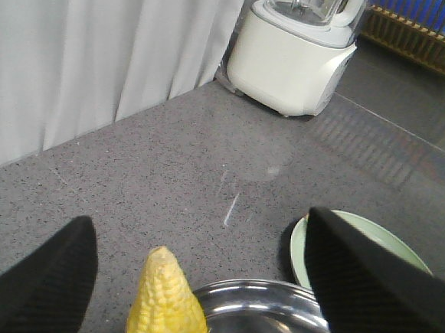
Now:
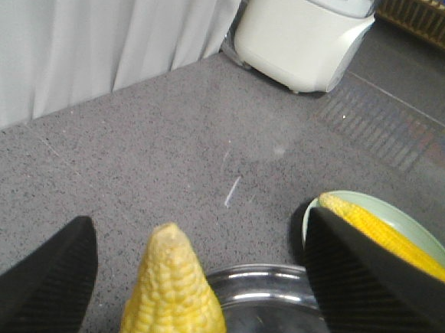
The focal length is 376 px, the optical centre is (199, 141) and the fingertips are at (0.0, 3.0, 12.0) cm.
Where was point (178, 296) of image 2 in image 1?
[168, 302]
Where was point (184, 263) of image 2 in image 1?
[172, 277]
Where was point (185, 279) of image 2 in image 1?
[174, 289]
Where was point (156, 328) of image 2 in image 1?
[152, 327]
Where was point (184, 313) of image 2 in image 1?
[173, 315]
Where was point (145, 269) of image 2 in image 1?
[144, 281]
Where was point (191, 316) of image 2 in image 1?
[179, 318]
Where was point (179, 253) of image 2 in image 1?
[168, 269]
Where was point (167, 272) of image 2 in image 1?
[159, 284]
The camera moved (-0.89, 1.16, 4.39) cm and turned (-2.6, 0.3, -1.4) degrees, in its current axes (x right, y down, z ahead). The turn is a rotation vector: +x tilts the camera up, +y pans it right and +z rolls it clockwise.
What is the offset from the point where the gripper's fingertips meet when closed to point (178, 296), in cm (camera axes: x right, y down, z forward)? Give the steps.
Match in image 1: (168, 302)
Lens distortion: small
Without the rotation = (168, 302) rotated by (2.6, -0.3, 1.4) degrees = (163, 281)
Disparity in x = 163 - 178 = -15 px
Pixels from centre = 163 - 199 = -36 px
Depth = (focal length · move right - pixels from centre · move ahead) / disparity = (376 · (-0.89) - (-36) · 4.39) / (-15) = (-334.64 - (-158.04)) / (-15) = -176.6 / (-15) = 11.8 cm
Right of the camera = (x - centre x) · depth / focal length = (178 - 199) · 11.8 / 376 = -0.7 cm
Down from the camera = (y - centre y) · depth / focal length = (296 - 141) · 11.8 / 376 = 4.9 cm
Offset = (right, down, depth) - fingertips = (-0.7, 4.9, 11.8) - (0.0, 3.0, 12.0) = (-0.7, 1.9, -0.2) cm
Between the fingers? maybe
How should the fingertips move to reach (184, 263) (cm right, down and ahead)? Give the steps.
Match in image 1: (172, 277)
Lens distortion: small
Without the rotation = (172, 277) rotated by (2.6, -0.3, 1.4) degrees = (167, 257)
Disparity in x = 167 - 184 = -17 px
Pixels from centre = 167 - 199 = -32 px
Depth = (focal length · move right - pixels from centre · move ahead) / disparity = (376 · (-0.89) - (-32) · 4.39) / (-17) = (-334.64 - (-140.48)) / (-17) = -194.16 / (-17) = 11.4 cm
Right of the camera = (x - centre x) · depth / focal length = (184 - 199) · 11.4 / 376 = -0.5 cm
Down from the camera = (y - centre y) · depth / focal length = (263 - 141) · 11.4 / 376 = 3.7 cm
Offset = (right, down, depth) - fingertips = (-0.5, 3.7, 11.4) - (0.0, 3.0, 12.0) = (-0.5, 0.7, -0.6) cm
Between the fingers? yes
